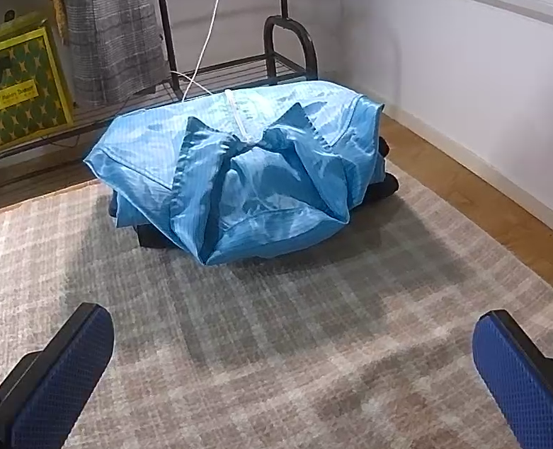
What's the straight distance from the surface at <209, 376> over to the surface at <267, 130> (millimeters)? Reply in plain English.
From the surface at <209, 376> to the surface at <267, 130> it is 278 mm.
Depth to the surface at <267, 130>, please. Report lengths in millimeters. Reply in plain English.
The range from the camera to the surface at <267, 130> is 497 mm.
Could you work out the distance between the surface at <489, 18> and the surface at <534, 310> (millimeters)? Reply in plain English.
The actual distance between the surface at <489, 18> and the surface at <534, 310> is close to 861 mm.
What's the 3D distance the surface at <464, 76> to the surface at <504, 27> (millimeters)? Reply in plain English.
The segment joining the surface at <464, 76> and the surface at <504, 27> has a length of 222 mm.
Need depth of the surface at <489, 18> from the camera. Report lengths in millimeters. Reply in plain English.
The distance between the lens and the surface at <489, 18> is 927 mm.
Which is the closer of the two, the surface at <209, 376> or the surface at <504, 27>? Reply in plain English.
In the depth comparison of the surface at <209, 376> and the surface at <504, 27>, the closer one is the surface at <209, 376>.
The surface at <534, 310> or the surface at <464, 76>: which one is nearer the camera? Reply in plain English.
Between the surface at <464, 76> and the surface at <534, 310>, the nearer to the camera turns out to be the surface at <534, 310>.
